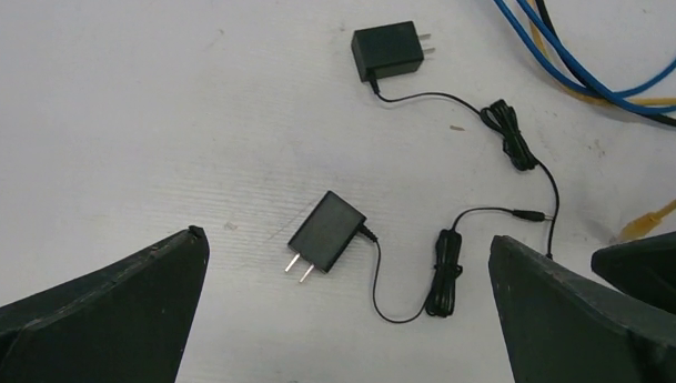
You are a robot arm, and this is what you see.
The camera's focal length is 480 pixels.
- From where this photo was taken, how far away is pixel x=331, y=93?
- 384 millimeters
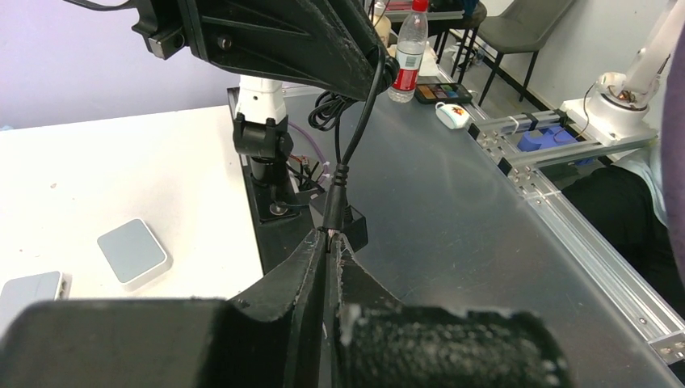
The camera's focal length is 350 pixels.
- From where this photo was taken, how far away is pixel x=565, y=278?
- 566 millimeters
